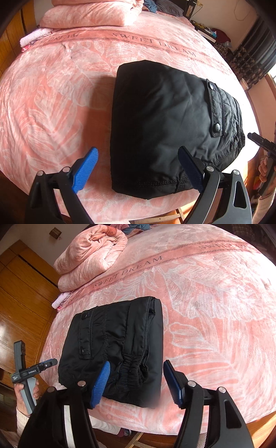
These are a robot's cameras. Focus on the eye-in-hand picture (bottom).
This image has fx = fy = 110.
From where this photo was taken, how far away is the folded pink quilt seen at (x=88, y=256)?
Roughly 56.8 centimeters from the viewpoint.
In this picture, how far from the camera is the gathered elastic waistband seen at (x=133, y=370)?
Somewhere near 15.6 centimeters.
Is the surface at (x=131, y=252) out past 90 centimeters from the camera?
no
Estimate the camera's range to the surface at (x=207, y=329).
17.8 centimeters.
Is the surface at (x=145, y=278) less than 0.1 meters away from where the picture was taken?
no
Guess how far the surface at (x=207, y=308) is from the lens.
It's 19.2 centimeters away.
